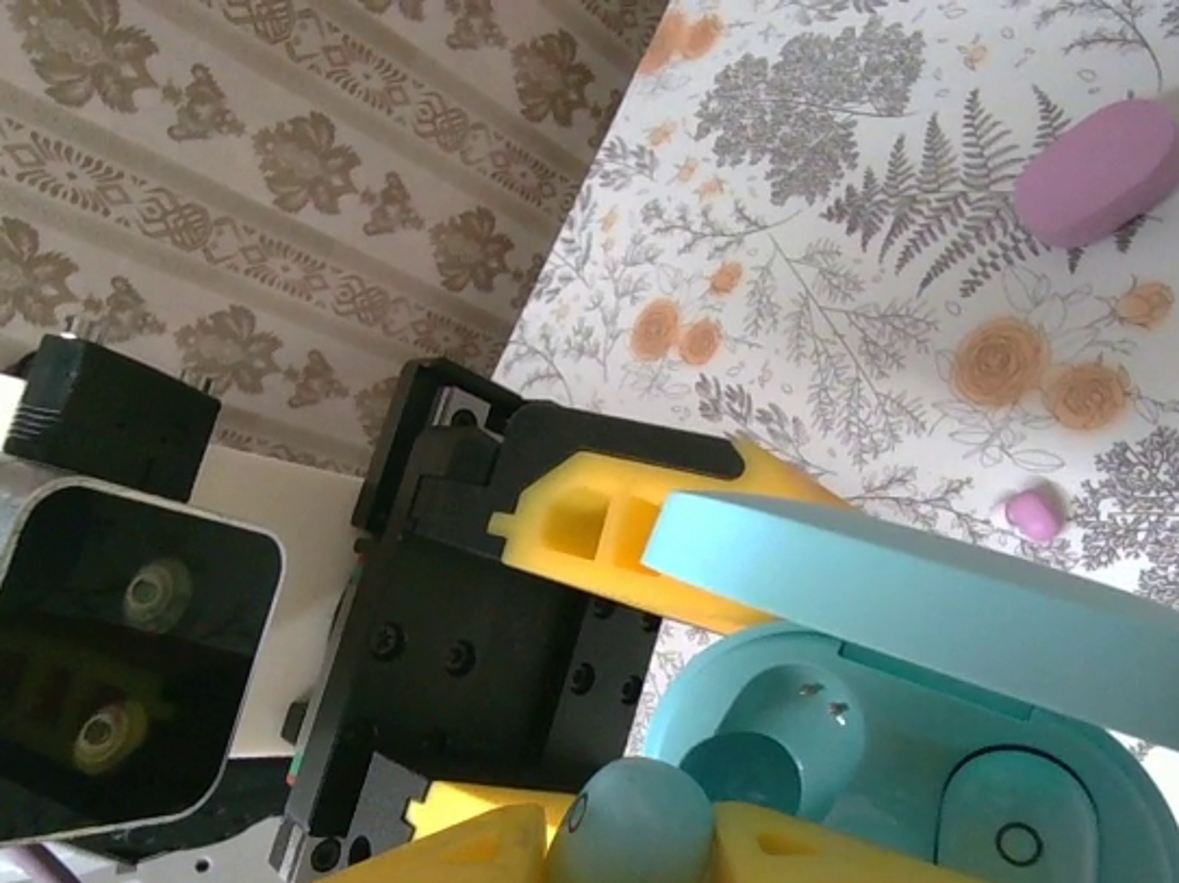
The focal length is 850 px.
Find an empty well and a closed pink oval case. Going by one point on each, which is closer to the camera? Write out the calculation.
Empty well: pixel (774, 764), depth ≈ 10.2 cm
Closed pink oval case: pixel (1099, 170), depth ≈ 32.7 cm
Comparison: 10.2 < 32.7
Closer to the camera: empty well
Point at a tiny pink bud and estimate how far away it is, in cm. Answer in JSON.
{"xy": [1032, 515], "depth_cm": 32.9}
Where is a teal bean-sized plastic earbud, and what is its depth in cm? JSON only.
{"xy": [628, 853], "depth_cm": 8.0}
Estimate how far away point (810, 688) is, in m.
0.100
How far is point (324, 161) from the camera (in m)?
0.579
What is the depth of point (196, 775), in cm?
11.4
